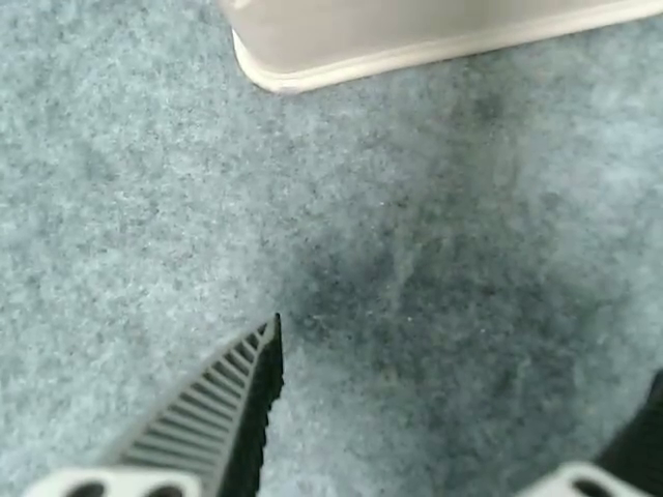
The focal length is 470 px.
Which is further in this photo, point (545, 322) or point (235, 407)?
point (545, 322)

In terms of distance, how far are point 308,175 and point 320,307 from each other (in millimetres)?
38

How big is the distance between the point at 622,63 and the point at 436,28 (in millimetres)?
52

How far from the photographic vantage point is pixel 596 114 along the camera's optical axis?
0.128 metres

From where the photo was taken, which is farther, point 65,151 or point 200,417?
point 65,151

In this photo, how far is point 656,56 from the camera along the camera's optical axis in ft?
0.425

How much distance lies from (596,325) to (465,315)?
0.110 feet

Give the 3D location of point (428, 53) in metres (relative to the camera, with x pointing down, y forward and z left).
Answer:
(-0.052, 0.131, -0.029)

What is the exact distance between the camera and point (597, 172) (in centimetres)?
12.7

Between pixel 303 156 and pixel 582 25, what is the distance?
0.084 meters

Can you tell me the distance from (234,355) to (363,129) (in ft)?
0.235

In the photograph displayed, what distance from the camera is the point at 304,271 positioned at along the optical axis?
13.4 centimetres

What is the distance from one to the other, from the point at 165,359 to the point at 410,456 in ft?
0.241

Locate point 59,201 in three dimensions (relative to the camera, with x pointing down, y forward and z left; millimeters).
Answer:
(-12, 144, 80)

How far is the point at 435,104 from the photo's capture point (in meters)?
0.134

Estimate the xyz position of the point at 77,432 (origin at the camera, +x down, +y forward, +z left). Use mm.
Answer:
(56, 138, 71)

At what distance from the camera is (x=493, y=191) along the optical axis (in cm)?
13.1

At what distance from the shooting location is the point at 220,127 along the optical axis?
140 mm

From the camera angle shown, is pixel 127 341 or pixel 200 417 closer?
pixel 200 417

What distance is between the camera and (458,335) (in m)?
0.128

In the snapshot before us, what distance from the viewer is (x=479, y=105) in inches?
5.22
